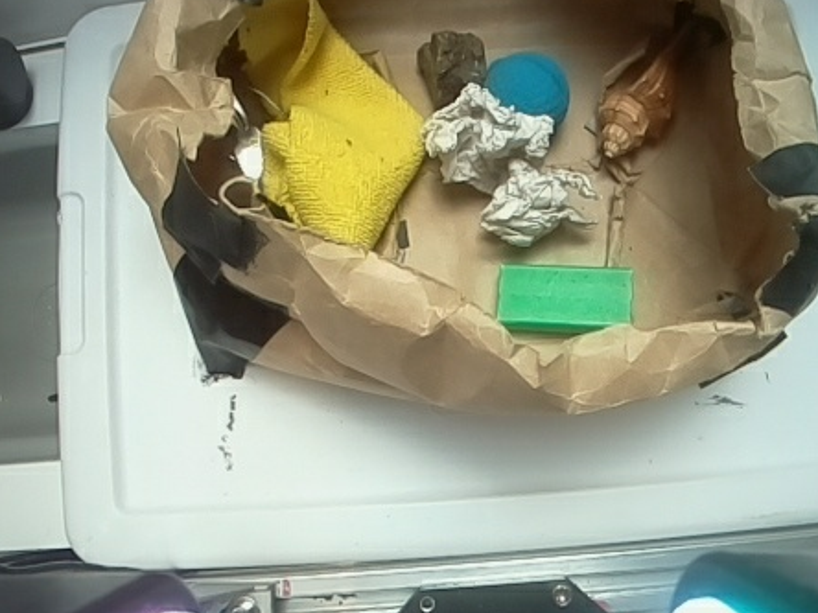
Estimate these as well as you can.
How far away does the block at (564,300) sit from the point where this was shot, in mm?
Roughly 275 millimeters.
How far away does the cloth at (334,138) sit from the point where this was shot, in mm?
It's roughly 261 millimeters from the lens.
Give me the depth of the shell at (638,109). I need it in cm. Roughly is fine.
Approximately 27 centimeters.
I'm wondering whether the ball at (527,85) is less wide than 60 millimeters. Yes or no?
Yes.
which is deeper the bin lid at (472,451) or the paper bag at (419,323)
The bin lid, I'd say.
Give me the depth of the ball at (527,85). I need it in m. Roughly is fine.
Around 0.26 meters.
